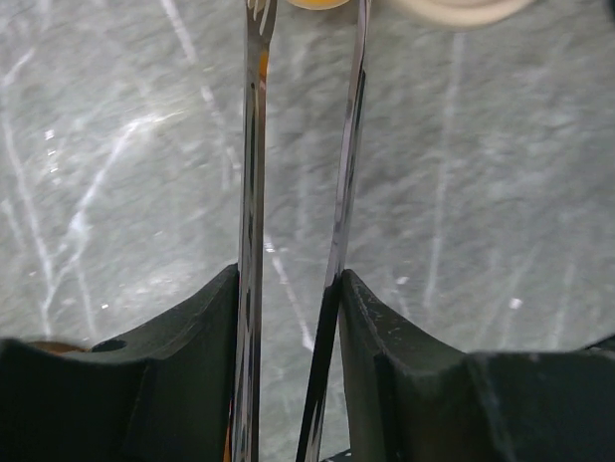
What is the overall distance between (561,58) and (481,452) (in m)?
0.334

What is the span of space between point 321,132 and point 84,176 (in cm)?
15.9

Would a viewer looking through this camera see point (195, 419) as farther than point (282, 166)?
No

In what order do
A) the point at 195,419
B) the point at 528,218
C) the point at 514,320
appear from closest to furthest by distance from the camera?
the point at 195,419 < the point at 528,218 < the point at 514,320

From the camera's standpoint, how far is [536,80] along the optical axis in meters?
0.281

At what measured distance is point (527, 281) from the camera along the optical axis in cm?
32.3

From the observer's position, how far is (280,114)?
0.260m

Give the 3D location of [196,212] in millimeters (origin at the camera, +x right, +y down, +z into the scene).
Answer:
(-76, -13, 268)

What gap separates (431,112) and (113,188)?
0.224m

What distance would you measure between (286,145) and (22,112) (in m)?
0.164

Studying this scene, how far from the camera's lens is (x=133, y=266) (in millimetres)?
271

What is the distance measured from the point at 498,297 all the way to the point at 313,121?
0.209 meters

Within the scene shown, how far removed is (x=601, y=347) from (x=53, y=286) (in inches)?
18.07

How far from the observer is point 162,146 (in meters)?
0.254

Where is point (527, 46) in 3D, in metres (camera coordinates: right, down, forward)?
(0.157, -0.131, 0.273)

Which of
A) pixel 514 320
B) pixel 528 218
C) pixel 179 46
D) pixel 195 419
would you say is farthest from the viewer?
pixel 514 320

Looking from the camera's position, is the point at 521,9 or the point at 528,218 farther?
the point at 528,218

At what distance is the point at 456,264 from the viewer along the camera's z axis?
30.8 cm

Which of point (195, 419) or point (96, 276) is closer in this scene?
point (195, 419)

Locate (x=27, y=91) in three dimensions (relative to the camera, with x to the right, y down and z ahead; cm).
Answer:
(-17.0, -8.5, 23.5)

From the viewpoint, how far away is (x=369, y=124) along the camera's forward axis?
0.271 metres

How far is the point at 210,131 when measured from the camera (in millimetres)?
257

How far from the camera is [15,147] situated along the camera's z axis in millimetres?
242
